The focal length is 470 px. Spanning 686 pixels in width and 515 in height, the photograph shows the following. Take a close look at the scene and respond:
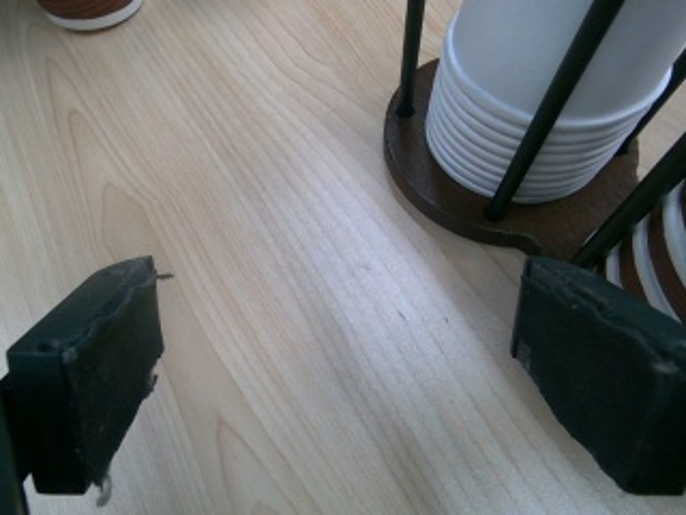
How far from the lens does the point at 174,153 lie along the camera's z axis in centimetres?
22.2

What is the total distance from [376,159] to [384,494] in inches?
5.52

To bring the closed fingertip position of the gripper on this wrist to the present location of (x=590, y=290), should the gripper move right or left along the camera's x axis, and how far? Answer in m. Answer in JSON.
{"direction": "right", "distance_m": 0.044}

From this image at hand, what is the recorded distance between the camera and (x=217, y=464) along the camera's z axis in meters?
0.160

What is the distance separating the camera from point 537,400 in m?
0.172

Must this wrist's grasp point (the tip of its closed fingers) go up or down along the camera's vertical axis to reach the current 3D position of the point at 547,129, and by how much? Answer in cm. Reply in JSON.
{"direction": "up", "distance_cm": 4.7}

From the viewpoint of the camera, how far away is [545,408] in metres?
0.171

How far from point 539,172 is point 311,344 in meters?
0.105

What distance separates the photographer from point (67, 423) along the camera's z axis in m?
0.061

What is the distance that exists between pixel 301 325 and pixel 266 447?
0.047m

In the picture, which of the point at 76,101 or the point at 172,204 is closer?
the point at 172,204

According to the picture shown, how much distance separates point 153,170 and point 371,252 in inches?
4.44

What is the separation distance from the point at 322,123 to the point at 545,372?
17.1 cm

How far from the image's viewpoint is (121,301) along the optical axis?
7.6 centimetres

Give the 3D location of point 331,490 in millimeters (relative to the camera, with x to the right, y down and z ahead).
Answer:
(-4, 79, 157)

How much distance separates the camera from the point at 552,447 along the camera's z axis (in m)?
0.165

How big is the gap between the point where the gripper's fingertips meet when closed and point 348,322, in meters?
0.074

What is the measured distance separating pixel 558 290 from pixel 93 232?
192 millimetres

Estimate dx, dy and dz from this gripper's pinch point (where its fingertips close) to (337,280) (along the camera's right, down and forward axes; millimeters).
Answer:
(-1, 1, 80)

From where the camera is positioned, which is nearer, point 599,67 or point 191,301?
point 599,67

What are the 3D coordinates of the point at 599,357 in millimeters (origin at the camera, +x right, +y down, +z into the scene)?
(40, 16, 77)

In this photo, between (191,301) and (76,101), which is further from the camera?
(76,101)

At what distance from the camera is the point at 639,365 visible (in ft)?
0.225

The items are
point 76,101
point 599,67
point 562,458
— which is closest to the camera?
point 599,67

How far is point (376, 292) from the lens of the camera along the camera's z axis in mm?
190

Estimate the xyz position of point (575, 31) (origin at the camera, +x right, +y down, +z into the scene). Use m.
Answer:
(0.062, -0.061, 0.131)

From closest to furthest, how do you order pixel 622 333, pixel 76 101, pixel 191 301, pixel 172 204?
pixel 622 333
pixel 191 301
pixel 172 204
pixel 76 101
